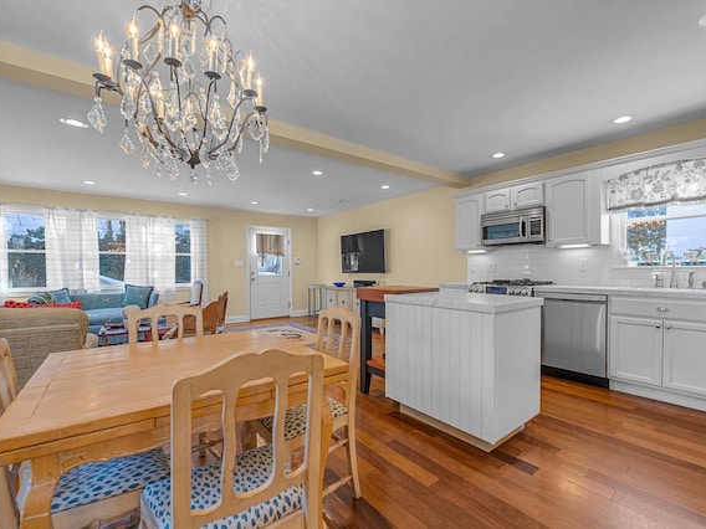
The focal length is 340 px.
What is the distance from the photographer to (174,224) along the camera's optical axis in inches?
262

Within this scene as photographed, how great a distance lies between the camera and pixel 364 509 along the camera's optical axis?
1627 millimetres

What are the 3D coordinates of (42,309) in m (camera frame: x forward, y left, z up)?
(2.43, 2.13, -0.31)

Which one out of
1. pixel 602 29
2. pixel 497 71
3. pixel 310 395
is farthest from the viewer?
pixel 497 71

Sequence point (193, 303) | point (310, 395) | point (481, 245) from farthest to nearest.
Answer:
point (193, 303), point (481, 245), point (310, 395)

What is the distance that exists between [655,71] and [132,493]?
144 inches

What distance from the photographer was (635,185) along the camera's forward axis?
10.6ft

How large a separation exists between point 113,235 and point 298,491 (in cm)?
652

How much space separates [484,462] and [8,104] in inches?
172

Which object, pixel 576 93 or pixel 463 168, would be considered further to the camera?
pixel 463 168

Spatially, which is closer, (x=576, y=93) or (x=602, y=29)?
(x=602, y=29)

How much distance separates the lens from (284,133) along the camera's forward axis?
3.13 m

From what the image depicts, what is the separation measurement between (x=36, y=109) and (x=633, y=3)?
420cm

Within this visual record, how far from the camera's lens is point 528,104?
107 inches

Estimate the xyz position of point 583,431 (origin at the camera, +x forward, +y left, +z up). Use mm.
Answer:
(2277, -1619, -1171)

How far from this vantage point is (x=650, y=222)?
10.7 ft

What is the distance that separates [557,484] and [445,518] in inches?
27.0

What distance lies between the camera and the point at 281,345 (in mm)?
1935

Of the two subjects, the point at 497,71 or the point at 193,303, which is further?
the point at 193,303

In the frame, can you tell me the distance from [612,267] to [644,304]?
0.77m

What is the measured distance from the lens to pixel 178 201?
657cm

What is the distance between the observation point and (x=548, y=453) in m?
2.02

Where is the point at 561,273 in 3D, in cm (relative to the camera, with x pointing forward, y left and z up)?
(386, -247, -11)
